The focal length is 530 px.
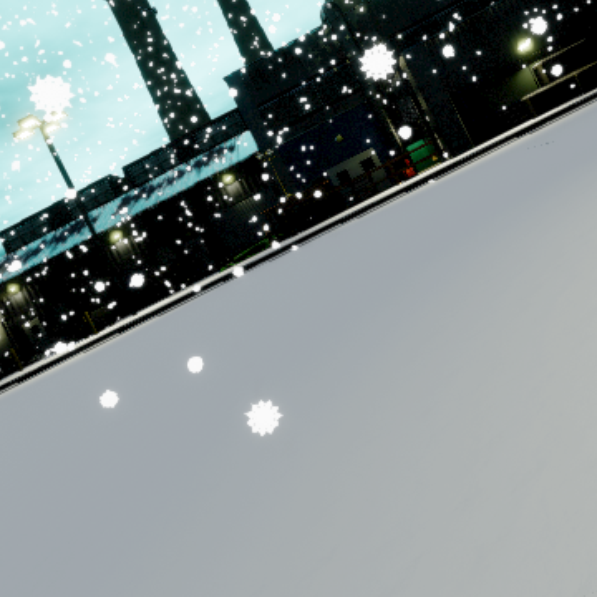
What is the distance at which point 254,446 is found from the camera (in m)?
2.75

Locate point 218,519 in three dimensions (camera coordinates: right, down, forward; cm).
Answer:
(-31, 83, 221)

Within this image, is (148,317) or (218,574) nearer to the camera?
(218,574)

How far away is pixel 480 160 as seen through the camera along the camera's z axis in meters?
16.6

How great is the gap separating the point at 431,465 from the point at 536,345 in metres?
0.79

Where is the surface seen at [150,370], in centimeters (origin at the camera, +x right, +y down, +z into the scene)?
(-196, 89, 719)

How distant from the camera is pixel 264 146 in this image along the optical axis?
30.1 meters

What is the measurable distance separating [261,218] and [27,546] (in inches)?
1437

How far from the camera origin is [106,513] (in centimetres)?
288

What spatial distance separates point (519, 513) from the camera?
4.73ft

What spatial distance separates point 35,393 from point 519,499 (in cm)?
1303

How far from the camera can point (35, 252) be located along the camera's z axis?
3699 centimetres

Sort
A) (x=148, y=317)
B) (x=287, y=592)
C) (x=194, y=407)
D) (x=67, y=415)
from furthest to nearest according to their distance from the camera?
(x=148, y=317) > (x=67, y=415) > (x=194, y=407) > (x=287, y=592)

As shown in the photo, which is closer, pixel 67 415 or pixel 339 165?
pixel 67 415

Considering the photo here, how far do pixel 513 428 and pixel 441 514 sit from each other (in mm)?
403

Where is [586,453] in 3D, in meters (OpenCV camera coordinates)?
(0.77, 0.40, 1.52)

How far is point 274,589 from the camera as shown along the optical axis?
1652mm

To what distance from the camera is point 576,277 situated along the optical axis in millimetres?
2788

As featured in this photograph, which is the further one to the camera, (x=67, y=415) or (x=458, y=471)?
(x=67, y=415)

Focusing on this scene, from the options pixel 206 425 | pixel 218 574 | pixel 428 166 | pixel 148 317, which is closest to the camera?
pixel 218 574

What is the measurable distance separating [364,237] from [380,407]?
814 centimetres

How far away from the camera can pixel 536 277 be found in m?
3.09

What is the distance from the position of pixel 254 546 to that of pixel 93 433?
3.48 meters
